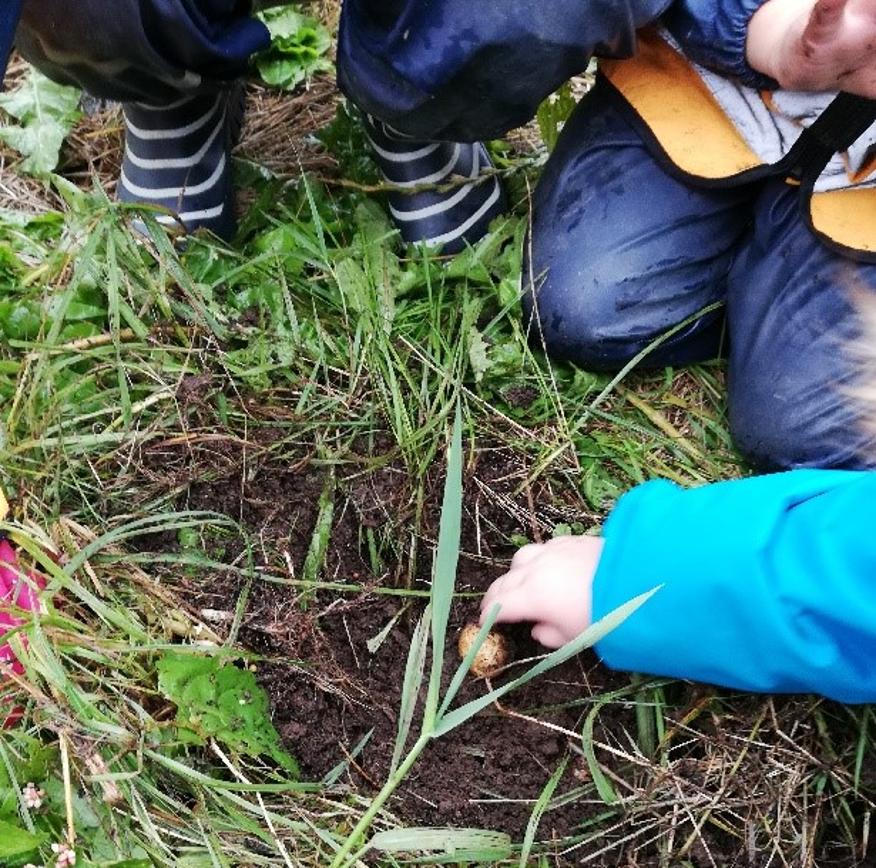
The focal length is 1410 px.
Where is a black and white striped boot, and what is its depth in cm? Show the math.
Location: (184, 158)
Opposite edges: (183, 97), (188, 231)
Size in pixels = sqrt((188 - 183)^2 + (231 - 97)^2) = 134 px
True size: about 11.5 cm
Depth = focal length * true size / size in pixels = 1410 * 11.5 / 134 = 121.0 cm
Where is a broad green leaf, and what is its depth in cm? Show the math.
Location: (292, 47)
Opposite edges: (288, 88), (295, 10)
Size in pixels = sqrt((295 - 288)^2 + (88 - 10)^2) = 78 px
True size: about 7.5 cm
Depth = focal length * true size / size in pixels = 1410 * 7.5 / 78 = 135.6 cm
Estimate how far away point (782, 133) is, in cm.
107.3
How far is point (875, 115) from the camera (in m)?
1.017
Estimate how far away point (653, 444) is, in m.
1.117
